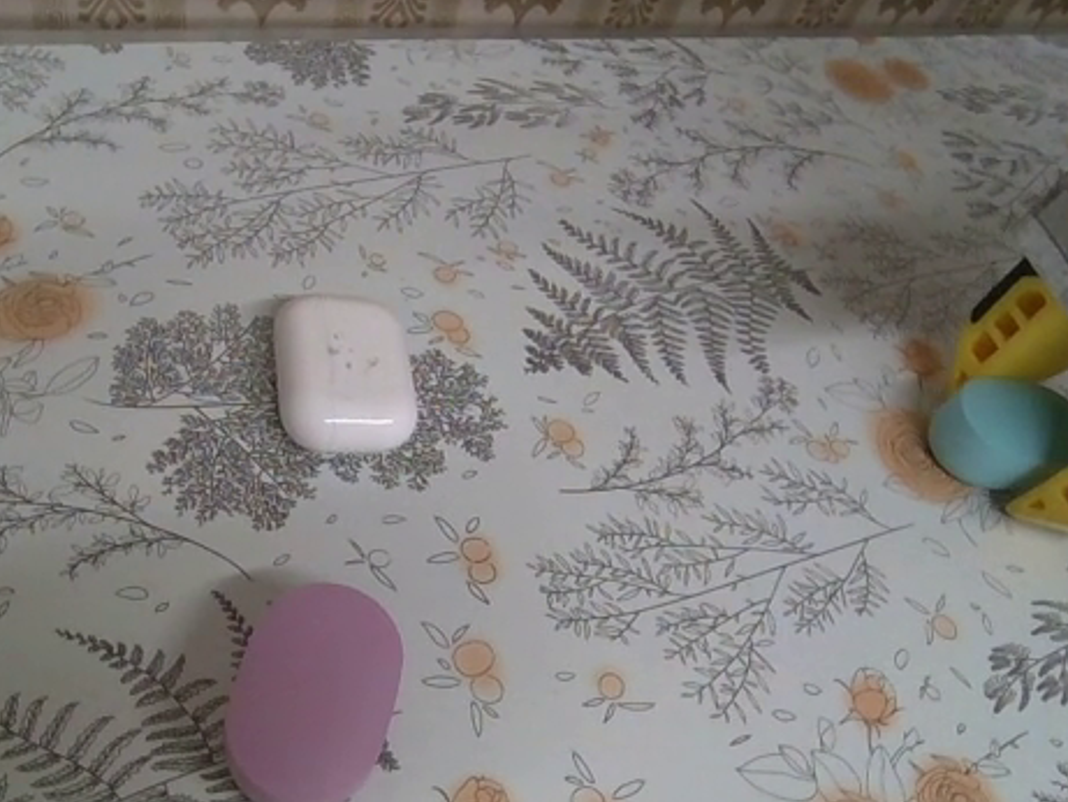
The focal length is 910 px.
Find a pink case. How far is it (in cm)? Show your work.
Location: (313, 698)
Opposite edges: (237, 674), (387, 724)
Span in the image = sqrt((387 - 237)^2 + (724 - 674)^2) = 158 px
Actual span ≈ 3.9 cm
Distance from the camera = focal length * actual span / span in the image = 910 * 3.9 / 158 = 22.5 cm
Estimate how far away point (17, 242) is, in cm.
31.2
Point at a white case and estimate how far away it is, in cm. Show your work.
Location: (344, 378)
Opposite edges: (278, 377), (410, 371)
Span in the image = sqrt((410 - 278)^2 + (377 - 371)^2) = 132 px
Actual span ≈ 4.3 cm
Distance from the camera = focal length * actual span / span in the image = 910 * 4.3 / 132 = 29.6 cm
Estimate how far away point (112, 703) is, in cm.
23.8
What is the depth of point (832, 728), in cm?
28.2
